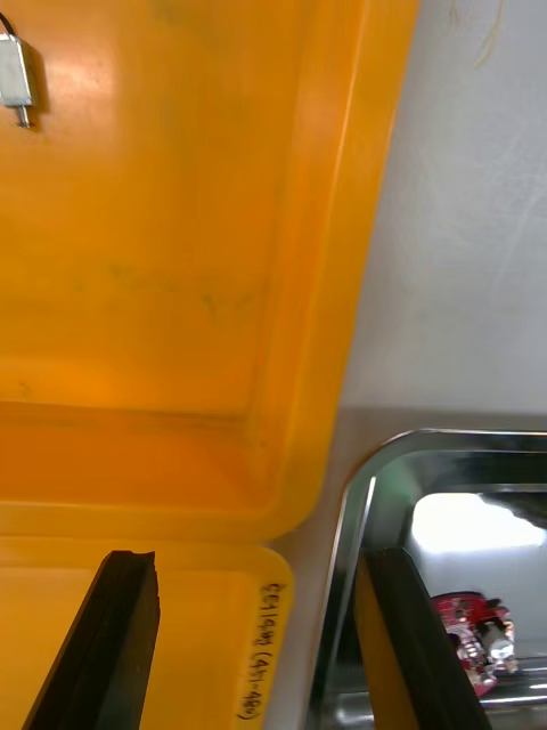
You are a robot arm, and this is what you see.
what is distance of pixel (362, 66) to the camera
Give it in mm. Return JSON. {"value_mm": 123}
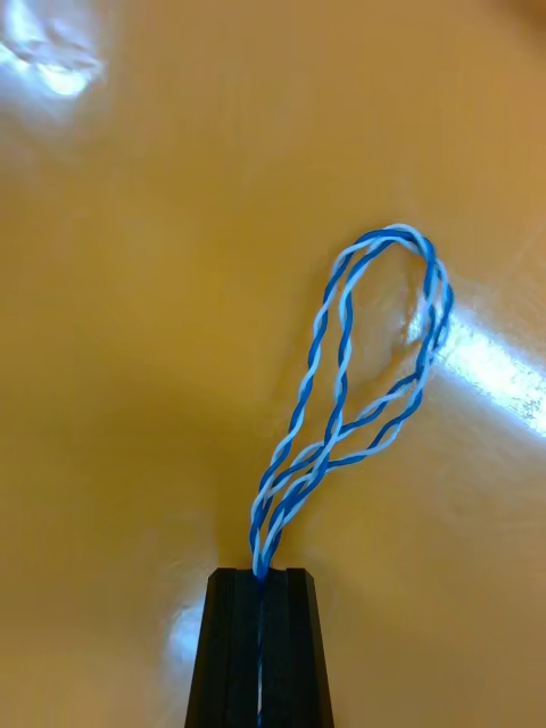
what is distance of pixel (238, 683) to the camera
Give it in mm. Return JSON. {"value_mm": 80}
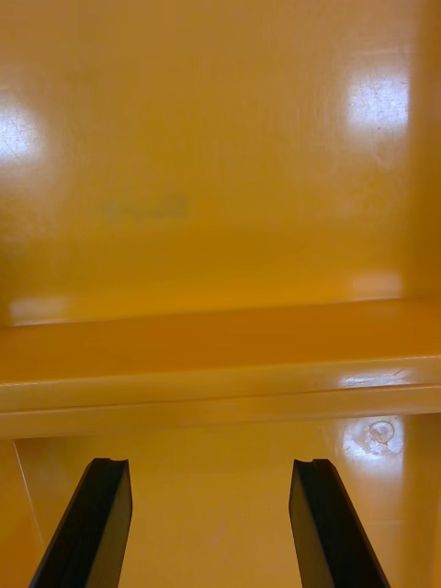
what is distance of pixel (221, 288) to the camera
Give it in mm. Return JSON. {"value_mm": 220}
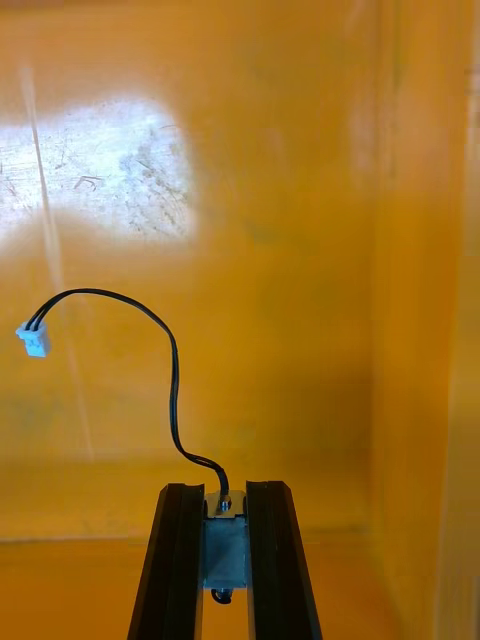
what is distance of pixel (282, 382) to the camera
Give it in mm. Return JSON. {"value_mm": 199}
